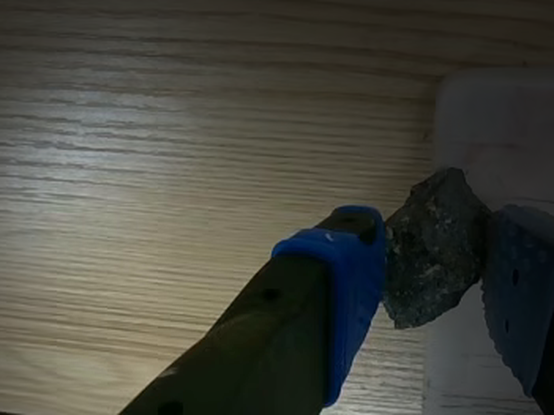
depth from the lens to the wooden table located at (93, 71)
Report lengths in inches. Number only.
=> 5.4
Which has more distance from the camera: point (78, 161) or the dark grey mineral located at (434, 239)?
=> point (78, 161)
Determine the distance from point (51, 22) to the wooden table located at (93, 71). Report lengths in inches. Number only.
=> 0.5
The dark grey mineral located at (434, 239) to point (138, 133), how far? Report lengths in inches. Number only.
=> 2.7
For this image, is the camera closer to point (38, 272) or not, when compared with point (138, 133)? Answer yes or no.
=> no
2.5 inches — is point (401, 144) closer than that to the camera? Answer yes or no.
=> no
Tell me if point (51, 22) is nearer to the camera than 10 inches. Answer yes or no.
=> yes
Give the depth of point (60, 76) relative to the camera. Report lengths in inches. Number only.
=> 5.5
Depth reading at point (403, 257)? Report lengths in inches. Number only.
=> 5.3
